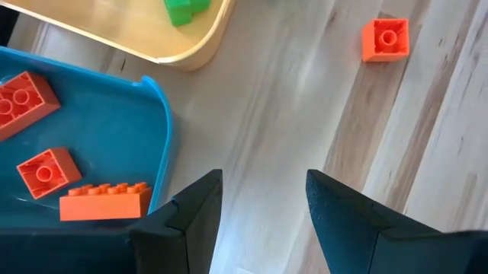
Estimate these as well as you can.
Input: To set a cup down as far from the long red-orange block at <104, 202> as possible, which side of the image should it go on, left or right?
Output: Right.
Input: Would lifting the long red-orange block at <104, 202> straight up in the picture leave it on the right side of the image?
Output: No.
